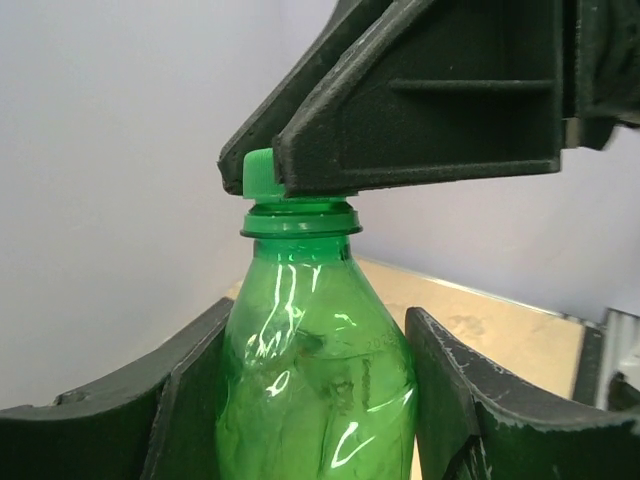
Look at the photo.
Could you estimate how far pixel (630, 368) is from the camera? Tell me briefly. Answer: Measured from the camera, pixel (630, 368) is 50.6cm away.
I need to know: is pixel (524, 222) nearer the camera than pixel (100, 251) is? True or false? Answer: False
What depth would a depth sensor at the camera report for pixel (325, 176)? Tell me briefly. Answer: The photo places pixel (325, 176) at a depth of 10.1cm.
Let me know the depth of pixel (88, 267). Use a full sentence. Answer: Seen from the camera, pixel (88, 267) lies at a depth of 69.2cm.
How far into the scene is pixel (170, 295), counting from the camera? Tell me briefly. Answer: The depth of pixel (170, 295) is 84.1cm.
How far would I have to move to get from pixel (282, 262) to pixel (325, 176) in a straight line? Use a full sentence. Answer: The segment joining pixel (282, 262) and pixel (325, 176) has a length of 2.3cm.
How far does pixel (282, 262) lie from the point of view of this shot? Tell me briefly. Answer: In this image, the depth of pixel (282, 262) is roughly 10.6cm.
